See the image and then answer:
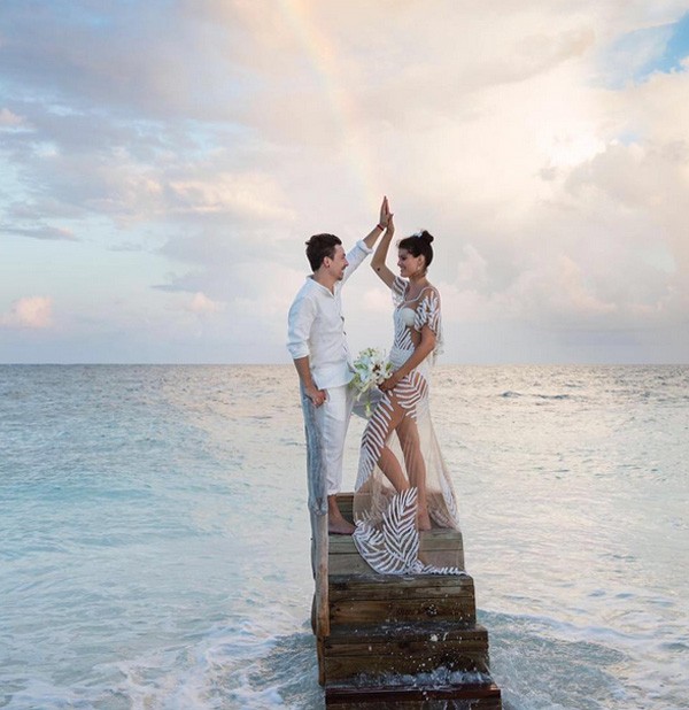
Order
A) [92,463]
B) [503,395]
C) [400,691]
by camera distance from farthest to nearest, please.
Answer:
[503,395] → [92,463] → [400,691]

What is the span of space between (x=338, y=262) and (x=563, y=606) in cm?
504

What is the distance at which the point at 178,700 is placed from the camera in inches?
249

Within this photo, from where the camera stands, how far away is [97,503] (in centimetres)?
1481

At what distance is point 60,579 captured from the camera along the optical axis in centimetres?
988

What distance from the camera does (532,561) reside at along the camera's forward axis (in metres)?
10.6

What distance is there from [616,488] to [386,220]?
11.9 meters

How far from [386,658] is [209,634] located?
3.13m

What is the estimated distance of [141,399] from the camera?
45688 millimetres

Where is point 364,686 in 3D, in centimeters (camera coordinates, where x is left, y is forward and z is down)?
(-13, 530, 222)

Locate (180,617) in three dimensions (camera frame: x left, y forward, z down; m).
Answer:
(1.75, 8.48, 2.81)

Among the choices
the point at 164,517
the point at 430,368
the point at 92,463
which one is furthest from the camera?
the point at 92,463

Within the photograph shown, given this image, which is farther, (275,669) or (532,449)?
(532,449)

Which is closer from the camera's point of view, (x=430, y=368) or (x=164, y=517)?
(x=430, y=368)

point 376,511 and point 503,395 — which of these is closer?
point 376,511

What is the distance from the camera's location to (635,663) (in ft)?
22.9

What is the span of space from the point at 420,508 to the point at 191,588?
4.60 metres

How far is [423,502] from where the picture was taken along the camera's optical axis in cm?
606

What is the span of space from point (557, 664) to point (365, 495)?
2.50 meters

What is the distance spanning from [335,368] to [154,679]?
3207 mm

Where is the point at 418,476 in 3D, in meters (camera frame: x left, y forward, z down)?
(-0.57, 6.08, 0.93)

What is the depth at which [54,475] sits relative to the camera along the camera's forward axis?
17.8 m

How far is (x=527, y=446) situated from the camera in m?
23.8
